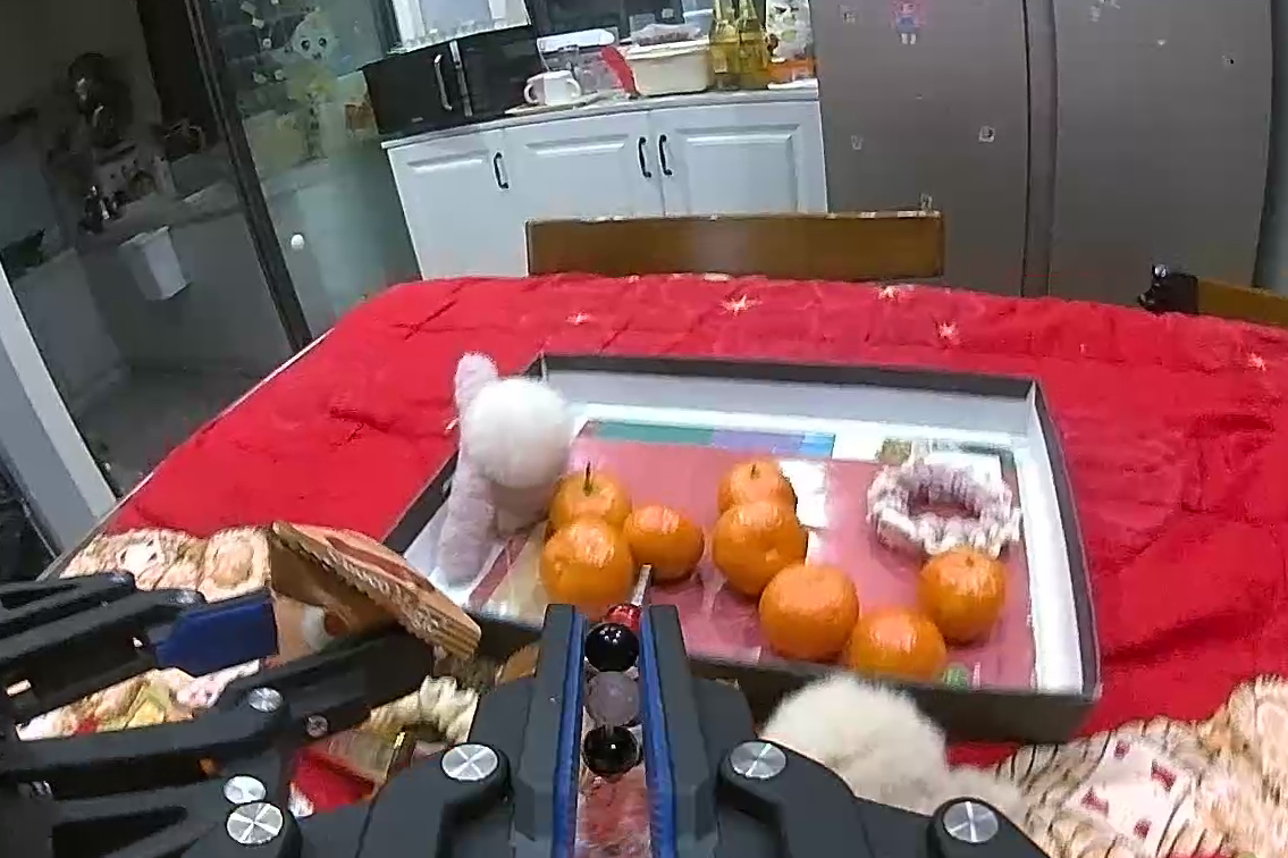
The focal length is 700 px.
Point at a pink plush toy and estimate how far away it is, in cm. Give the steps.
Position in the image: (515, 428)
Opposite edges: (456, 468), (559, 478)
Apparent size = √((559 − 456)² + (478 − 468)²) = 103 px
Actual size ≈ 5.1 cm
Distance from the camera = focal length × actual size / apparent size = 700 × 5.1 / 103 = 34.7 cm
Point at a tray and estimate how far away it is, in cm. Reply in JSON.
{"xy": [666, 422], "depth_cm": 42.0}
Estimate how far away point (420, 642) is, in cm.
15.7
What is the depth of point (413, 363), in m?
0.564
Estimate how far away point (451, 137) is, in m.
1.864
